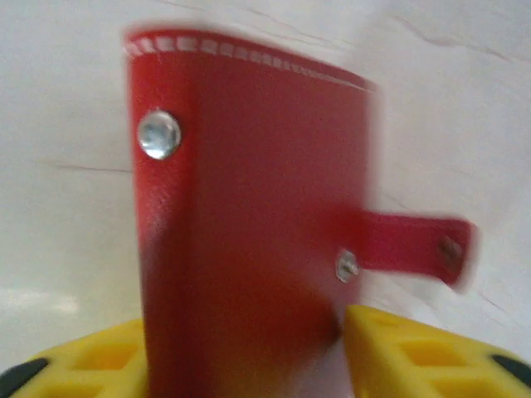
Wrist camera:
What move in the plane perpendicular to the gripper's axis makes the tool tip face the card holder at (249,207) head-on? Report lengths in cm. left: 0; up: 4
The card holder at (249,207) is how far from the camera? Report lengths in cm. 6
